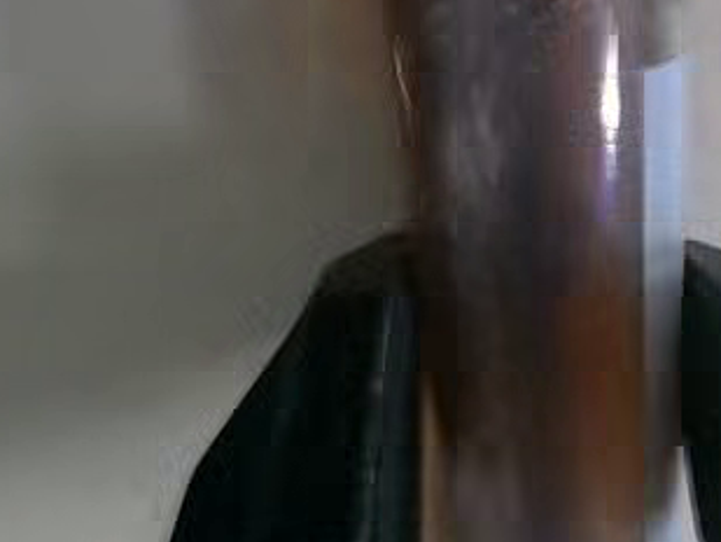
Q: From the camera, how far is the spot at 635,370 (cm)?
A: About 8.4 centimetres from the camera.
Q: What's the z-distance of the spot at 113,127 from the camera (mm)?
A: That's 106 millimetres.
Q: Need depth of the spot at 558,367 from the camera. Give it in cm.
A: Depth: 8.3 centimetres.
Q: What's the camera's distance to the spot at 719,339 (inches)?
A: Estimated at 3.1 inches.
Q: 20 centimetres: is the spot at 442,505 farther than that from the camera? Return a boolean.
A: False
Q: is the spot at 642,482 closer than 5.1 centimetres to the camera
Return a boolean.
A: False
